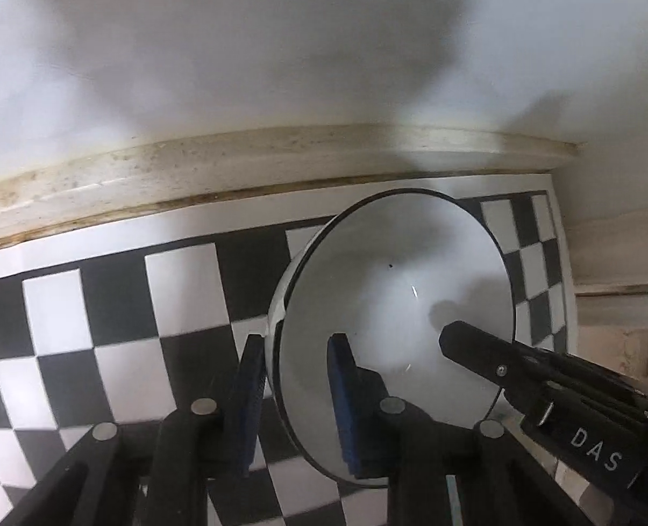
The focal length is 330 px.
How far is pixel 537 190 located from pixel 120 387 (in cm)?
35.3

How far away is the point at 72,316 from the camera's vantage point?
0.126m

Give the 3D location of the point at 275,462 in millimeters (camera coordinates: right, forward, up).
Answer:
(-27, 174, -123)

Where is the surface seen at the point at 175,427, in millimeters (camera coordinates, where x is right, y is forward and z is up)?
(-35, 67, -41)

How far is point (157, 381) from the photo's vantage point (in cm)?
14.0

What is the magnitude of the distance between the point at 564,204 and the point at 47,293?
423 millimetres

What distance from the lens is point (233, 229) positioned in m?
0.160

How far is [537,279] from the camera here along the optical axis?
246 millimetres

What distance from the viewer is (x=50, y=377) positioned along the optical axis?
11.7 centimetres

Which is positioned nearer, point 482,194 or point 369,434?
point 369,434

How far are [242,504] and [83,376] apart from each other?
0.117 m

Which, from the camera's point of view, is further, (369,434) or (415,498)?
(369,434)

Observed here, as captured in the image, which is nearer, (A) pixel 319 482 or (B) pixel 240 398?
(B) pixel 240 398

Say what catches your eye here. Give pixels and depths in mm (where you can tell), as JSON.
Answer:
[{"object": "stained white ledge", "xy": [185, 177]}, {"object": "checkered mat", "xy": [77, 322], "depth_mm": 127}, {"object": "white bowl", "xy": [394, 300]}, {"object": "plain white wall", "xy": [239, 53]}]

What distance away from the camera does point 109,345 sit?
132 millimetres

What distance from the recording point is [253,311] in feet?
0.525

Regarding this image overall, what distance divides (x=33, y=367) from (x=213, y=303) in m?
0.109

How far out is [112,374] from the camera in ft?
0.430
